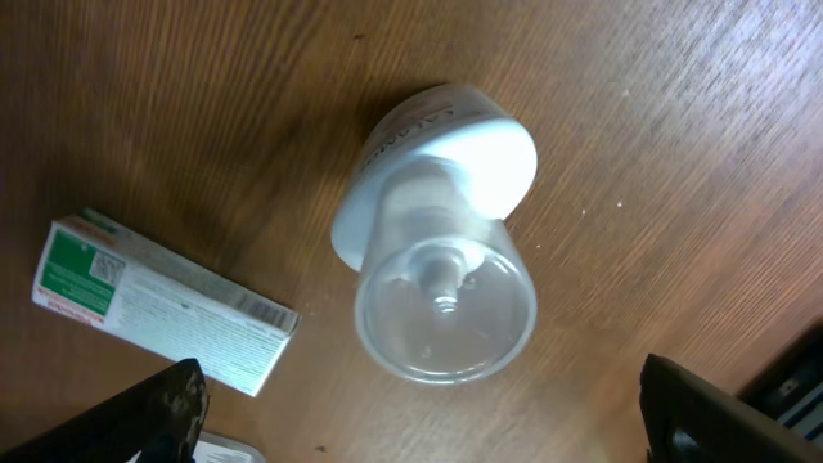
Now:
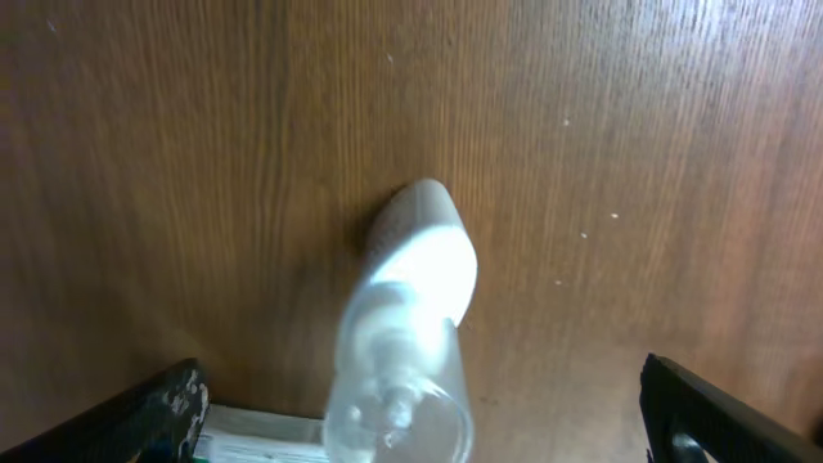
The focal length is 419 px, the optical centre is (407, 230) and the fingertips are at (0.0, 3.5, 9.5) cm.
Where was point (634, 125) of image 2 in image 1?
[683, 125]
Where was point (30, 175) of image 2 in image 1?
out of view
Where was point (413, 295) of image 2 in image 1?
[466, 177]
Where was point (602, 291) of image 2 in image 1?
[572, 269]
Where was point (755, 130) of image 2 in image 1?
[775, 178]
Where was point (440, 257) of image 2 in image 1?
[501, 155]
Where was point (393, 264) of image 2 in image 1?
[450, 142]
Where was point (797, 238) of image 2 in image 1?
[748, 288]
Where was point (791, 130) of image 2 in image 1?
[801, 191]
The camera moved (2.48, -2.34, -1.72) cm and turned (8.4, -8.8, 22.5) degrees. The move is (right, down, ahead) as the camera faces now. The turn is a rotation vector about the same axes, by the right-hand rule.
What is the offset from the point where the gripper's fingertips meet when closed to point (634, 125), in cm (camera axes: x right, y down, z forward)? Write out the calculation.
In image 1: (683, 125)
Lens distortion: small
Without the rotation = (683, 125) rotated by (-8.4, 8.8, -22.5) degrees = (712, 63)
Shift in x = 712 - 634 = 78 px
Pixels from centre = 712 - 407 = 305 px
Depth = (focal length · move right - pixels from centre · move ahead) / shift = (419 · 2.48 - 305 · (-1.72)) / 78 = (1039.12 - (-524.6)) / 78 = 1563.72 / 78 = 20.0 cm
Right of the camera = (x - centre x) · depth / focal length = (634 - 407) · 20.0 / 419 = 10.8 cm
Down from the camera = (y - centre y) · depth / focal length = (125 - 230) · 20.0 / 419 = -5.0 cm
Offset = (right, down, depth) - fingertips = (10.8, -5.0, 20.0) - (0.0, 3.5, 9.5) = (10.8, -8.5, 10.5) cm
Between the fingers? no
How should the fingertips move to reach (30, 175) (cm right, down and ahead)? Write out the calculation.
In image 1: out of view, so can't triangulate
Depth ≈ 21.1 cm
Right of the camera ≈ -19.3 cm
Down from the camera ≈ -2.8 cm
Offset = (right, down, depth) - fingertips = (-19.3, -2.8, 21.1) - (0.0, 3.5, 9.5) = (-19.3, -6.3, 11.6) cm
Between the fingers? no
